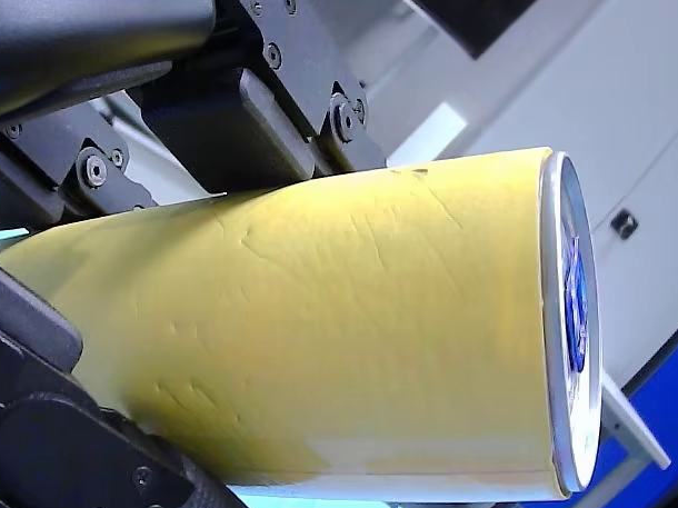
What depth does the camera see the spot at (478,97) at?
256.4 cm
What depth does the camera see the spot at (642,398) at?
253.9 cm
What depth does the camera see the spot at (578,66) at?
239.5 cm
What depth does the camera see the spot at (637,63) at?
236.6 cm
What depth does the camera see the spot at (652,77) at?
236.7 cm
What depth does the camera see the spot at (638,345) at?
252.3 cm
